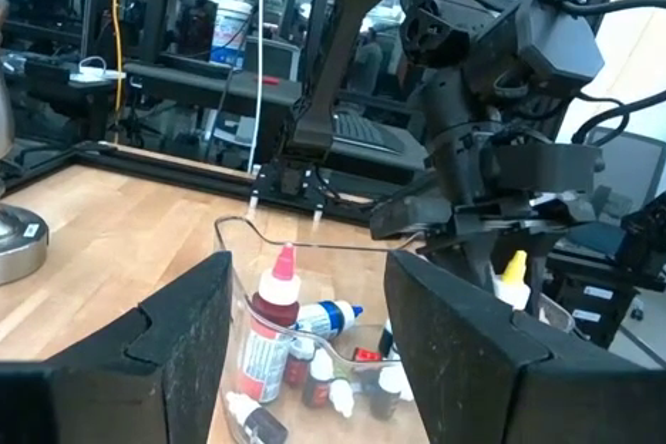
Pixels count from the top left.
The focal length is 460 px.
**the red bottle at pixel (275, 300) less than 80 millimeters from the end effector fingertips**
No

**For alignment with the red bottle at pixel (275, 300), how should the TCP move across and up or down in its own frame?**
Left 8 millimeters and down 115 millimeters

